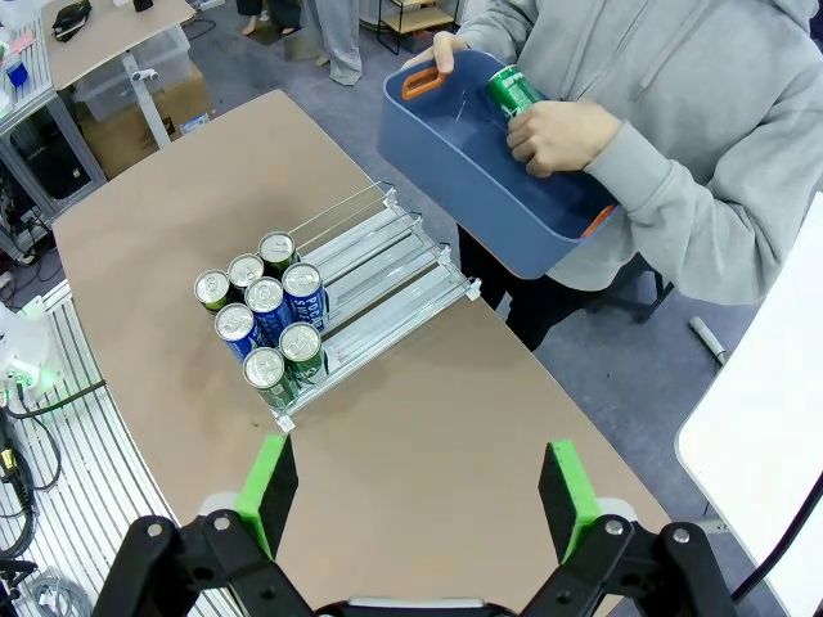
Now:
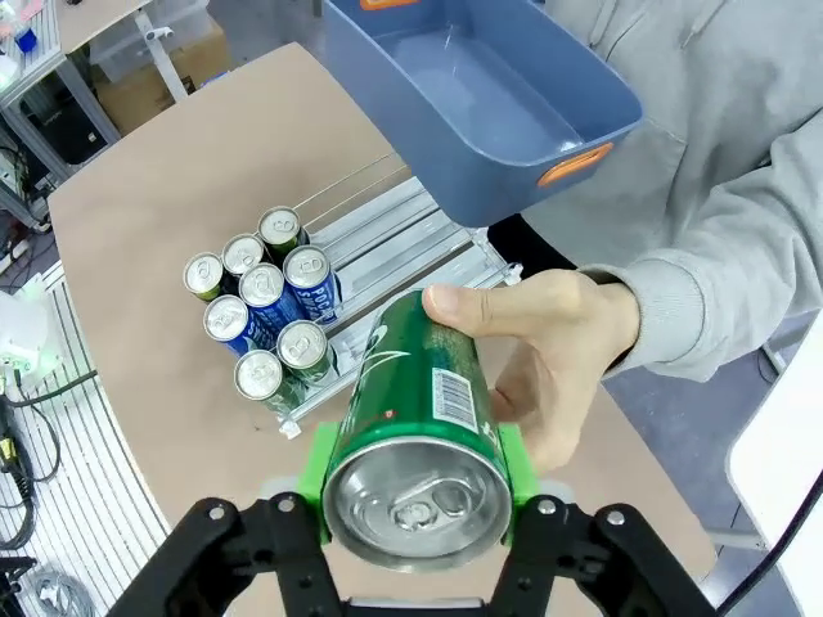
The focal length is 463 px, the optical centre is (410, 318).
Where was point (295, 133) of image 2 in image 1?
[281, 170]
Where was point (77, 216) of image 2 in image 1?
[82, 241]
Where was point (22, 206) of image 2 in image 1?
[8, 237]
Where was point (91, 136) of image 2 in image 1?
[76, 172]
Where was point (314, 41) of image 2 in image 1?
[289, 86]
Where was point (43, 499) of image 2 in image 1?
[43, 507]
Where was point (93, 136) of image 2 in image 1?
[77, 172]
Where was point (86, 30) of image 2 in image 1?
[77, 68]
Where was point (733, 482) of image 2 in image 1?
[684, 462]
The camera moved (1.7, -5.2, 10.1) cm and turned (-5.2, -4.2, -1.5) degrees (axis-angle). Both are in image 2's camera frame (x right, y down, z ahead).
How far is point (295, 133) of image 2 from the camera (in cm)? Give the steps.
Match in image 1: (281, 170)
Lens distortion: too large to triangulate
Estimated depth ≈ 72.3 cm
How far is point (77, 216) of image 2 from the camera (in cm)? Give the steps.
Match in image 1: (82, 241)
Lens distortion: too large to triangulate
Estimated depth ≈ 67.6 cm
